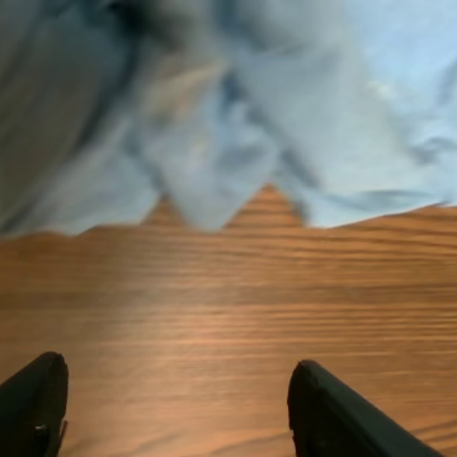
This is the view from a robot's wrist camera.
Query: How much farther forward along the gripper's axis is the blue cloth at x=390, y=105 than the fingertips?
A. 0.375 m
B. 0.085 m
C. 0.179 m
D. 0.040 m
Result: B.
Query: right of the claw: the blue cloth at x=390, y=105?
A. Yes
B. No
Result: A.
